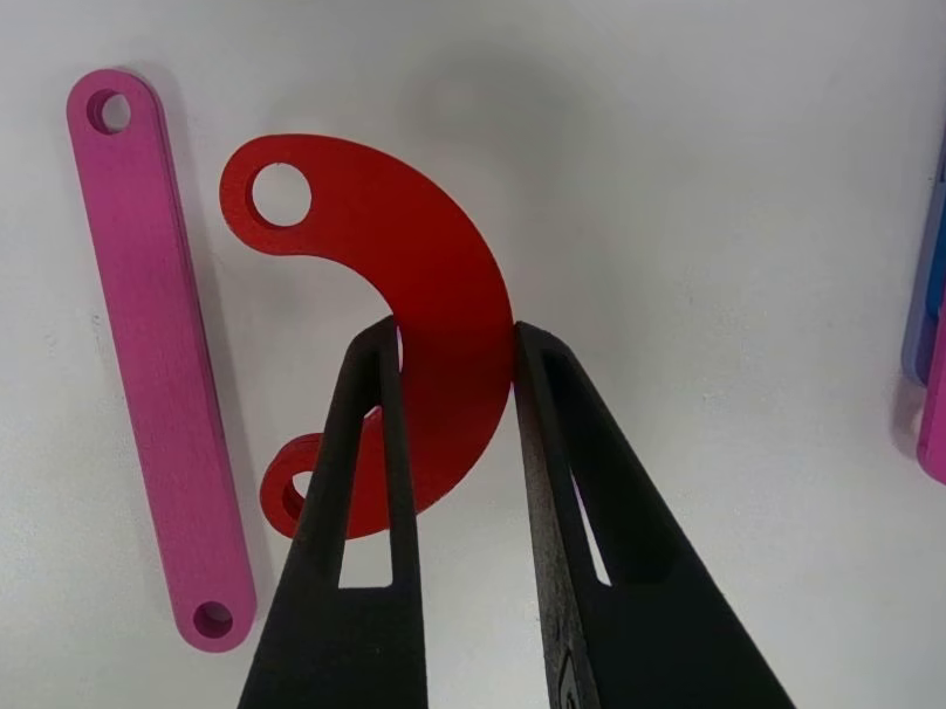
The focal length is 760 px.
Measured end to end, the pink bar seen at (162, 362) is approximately 12.9 cm.
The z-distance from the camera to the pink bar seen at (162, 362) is 16.4 cm.
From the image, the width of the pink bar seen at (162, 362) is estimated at 2.0 cm.
